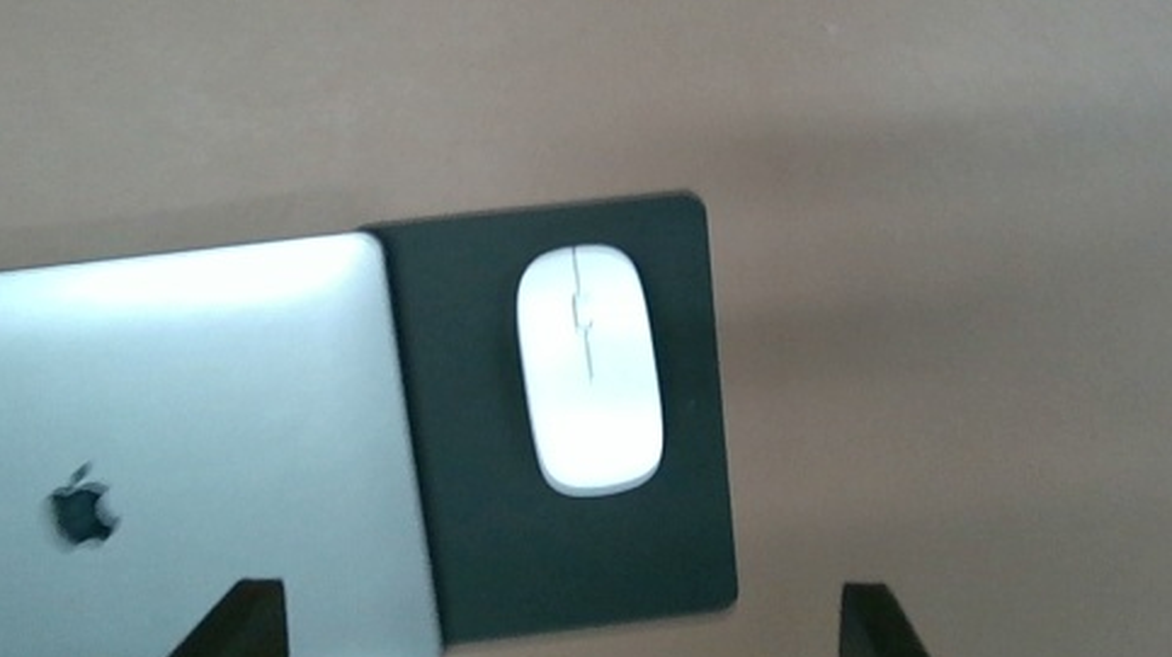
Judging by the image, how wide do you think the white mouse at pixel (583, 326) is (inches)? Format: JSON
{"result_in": 2.3}
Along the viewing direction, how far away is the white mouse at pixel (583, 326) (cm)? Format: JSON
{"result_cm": 42.2}
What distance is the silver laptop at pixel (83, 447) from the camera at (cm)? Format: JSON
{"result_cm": 41.4}
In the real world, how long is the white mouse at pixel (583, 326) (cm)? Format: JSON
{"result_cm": 11.6}
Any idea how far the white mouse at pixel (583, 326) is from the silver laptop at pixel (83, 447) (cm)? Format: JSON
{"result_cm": 22.8}
